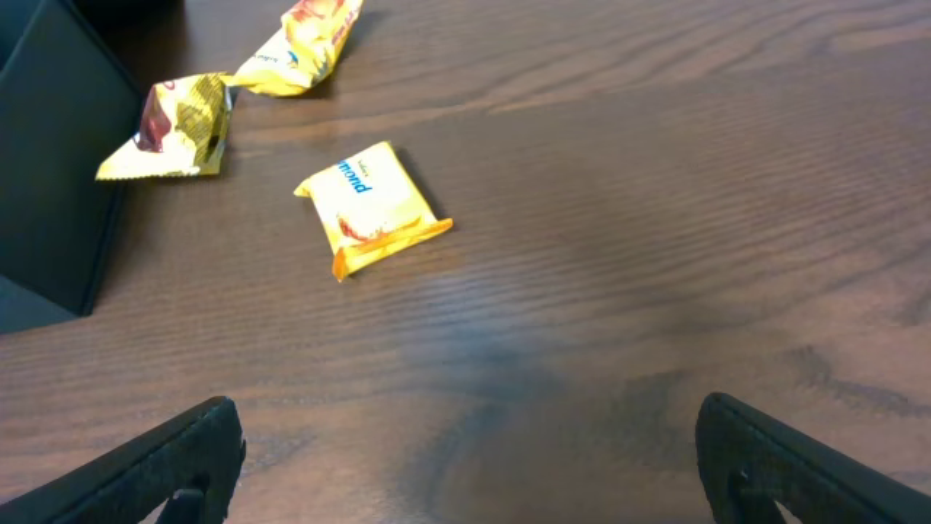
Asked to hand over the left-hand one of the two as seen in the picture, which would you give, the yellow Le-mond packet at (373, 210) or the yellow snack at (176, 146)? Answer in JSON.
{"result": "the yellow snack"}
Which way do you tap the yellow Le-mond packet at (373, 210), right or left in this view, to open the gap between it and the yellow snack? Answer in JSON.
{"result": "right"}
